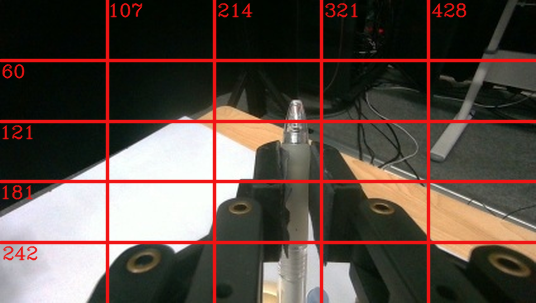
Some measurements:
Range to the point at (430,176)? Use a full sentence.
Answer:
In camera coordinates, the point at (430,176) has a depth of 1.2 meters.
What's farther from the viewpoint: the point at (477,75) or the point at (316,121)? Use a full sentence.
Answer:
As for the point at (477,75) and the point at (316,121), the farther away is the point at (316,121).
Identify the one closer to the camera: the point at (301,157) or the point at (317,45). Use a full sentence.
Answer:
In the comparison between the point at (301,157) and the point at (317,45), the closer to the camera is the point at (301,157).
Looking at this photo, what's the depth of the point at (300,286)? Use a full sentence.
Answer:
The distance from the camera to the point at (300,286) is 0.1 meters.
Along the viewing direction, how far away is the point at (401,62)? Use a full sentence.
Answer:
Looking through the camera, the point at (401,62) is about 1.7 meters away.
